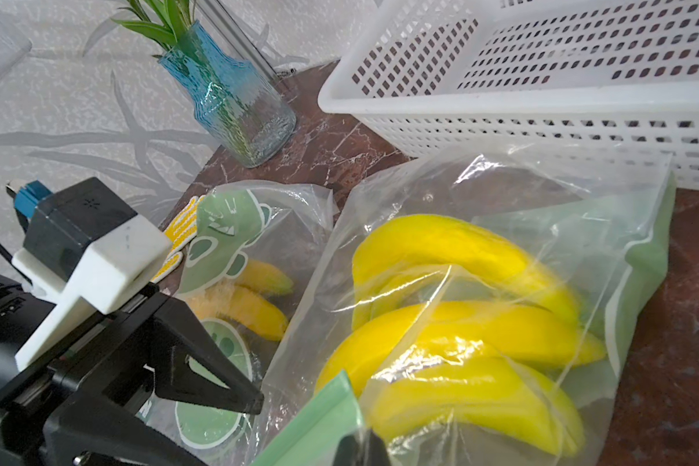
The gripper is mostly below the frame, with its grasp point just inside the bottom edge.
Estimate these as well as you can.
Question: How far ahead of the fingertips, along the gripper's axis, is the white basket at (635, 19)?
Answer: 12.2 inches.

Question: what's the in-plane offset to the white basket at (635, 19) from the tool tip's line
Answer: 9.1 inches right, 3.5 inches up.

